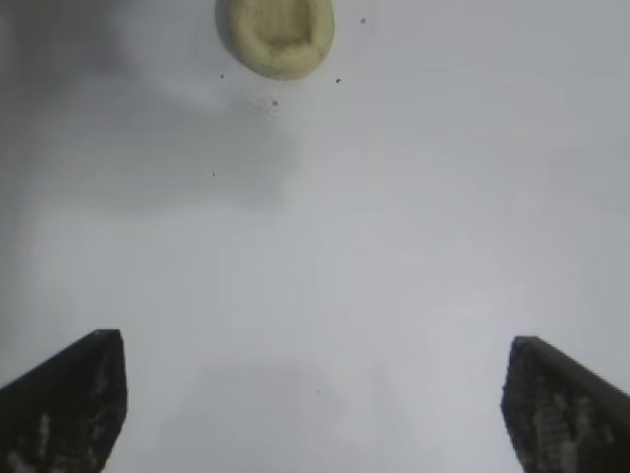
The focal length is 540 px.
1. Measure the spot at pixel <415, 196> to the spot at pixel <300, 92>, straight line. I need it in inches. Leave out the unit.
3.5
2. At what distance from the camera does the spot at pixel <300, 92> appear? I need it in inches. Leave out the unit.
12.3
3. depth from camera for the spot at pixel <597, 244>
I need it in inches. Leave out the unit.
12.1
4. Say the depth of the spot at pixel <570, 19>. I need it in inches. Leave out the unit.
12.3
